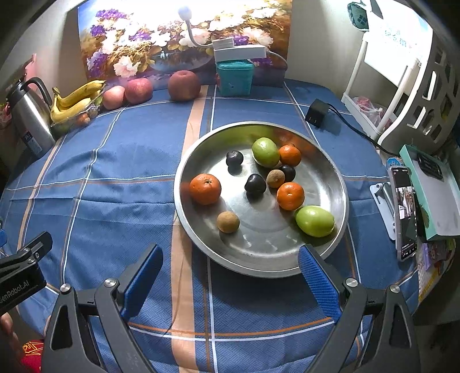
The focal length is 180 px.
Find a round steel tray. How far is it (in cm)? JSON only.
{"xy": [331, 178], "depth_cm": 23.6}
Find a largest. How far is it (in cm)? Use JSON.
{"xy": [205, 188], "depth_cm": 21.0}
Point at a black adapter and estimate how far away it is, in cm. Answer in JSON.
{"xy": [317, 113], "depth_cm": 30.6}
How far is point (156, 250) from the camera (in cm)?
9.9
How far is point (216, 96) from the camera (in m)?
0.37
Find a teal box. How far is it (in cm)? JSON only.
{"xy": [235, 77], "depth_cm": 33.0}
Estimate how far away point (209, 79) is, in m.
0.40
